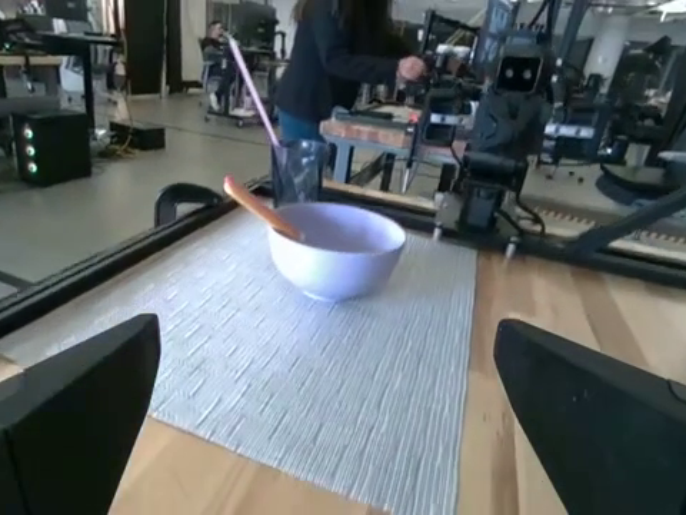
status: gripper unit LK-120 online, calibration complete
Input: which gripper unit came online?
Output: LK-120
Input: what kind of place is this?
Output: a robotics lab or workshop
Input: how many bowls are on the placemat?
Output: one
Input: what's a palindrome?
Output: It's a word or phrase that reads the same forwards and backwards, like 'level'.
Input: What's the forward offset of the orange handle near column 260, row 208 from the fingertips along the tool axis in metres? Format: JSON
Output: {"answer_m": 0.40}
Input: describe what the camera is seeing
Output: A white bowl with a wooden-looking utensil sits on a light woven placemat, with a dark cup behind it, a robot arm nearby and people in the background.
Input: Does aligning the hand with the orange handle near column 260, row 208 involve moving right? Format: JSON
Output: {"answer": false}
